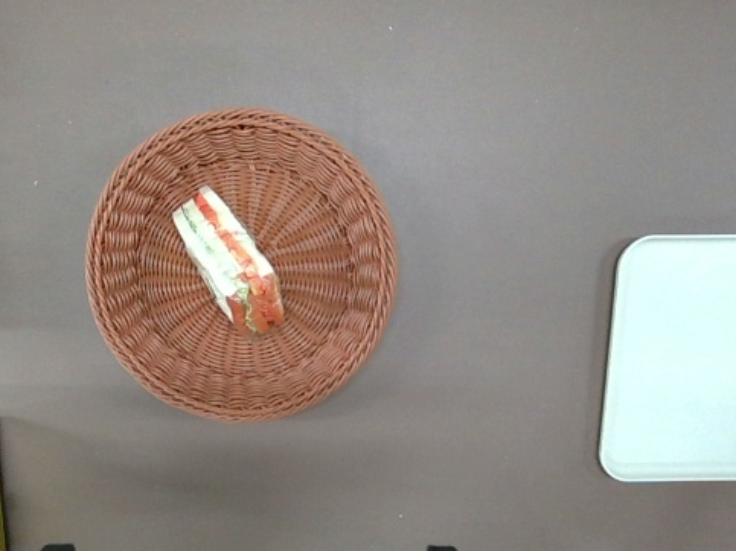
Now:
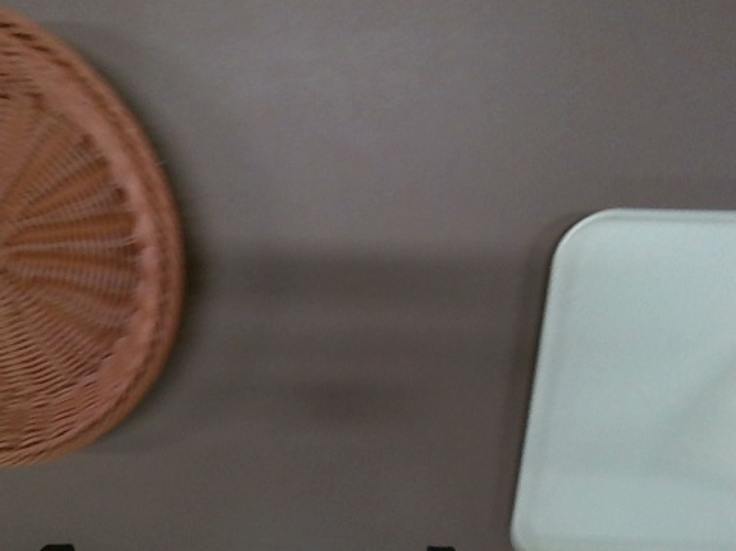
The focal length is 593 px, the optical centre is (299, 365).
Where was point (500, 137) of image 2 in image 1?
[580, 192]
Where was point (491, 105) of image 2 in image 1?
[574, 173]
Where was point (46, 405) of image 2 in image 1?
[278, 379]
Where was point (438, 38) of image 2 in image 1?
[541, 135]
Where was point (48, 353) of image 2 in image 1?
[279, 343]
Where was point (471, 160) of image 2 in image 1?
[563, 206]
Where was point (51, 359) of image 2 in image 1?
[281, 347]
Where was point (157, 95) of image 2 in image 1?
[366, 170]
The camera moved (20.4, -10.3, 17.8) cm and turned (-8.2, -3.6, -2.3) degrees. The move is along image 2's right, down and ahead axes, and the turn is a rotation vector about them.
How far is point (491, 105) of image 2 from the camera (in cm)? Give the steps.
Match in image 1: (574, 173)
Lens distortion: small
Corrected for the turn = (574, 173) rotated by (8.2, 3.6, 2.3) degrees = (649, 79)
Shift in x = 649 - 491 = 158 px
Pixels from centre = 649 - 299 = 350 px
Depth = (focal length × move right - pixels from centre × move ahead) / shift = (593 × 20.4 - 350 × 17.8) / 158 = (12097.2 - 6230) / 158 = 5867.2 / 158 = 37.1 cm
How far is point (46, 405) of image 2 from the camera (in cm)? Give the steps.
Match in image 1: (278, 379)
Lens distortion: small
Corrected for the turn = (278, 379) rotated by (8.2, 3.6, 2.3) degrees = (316, 294)
Shift in x = 316 - 46 = 270 px
Pixels from centre = 316 - 299 = 17 px
Depth = (focal length × move right - pixels from centre × move ahead) / shift = (593 × 20.4 - 17 × 17.8) / 270 = (12097.2 - 302.6) / 270 = 11794.6 / 270 = 43.7 cm
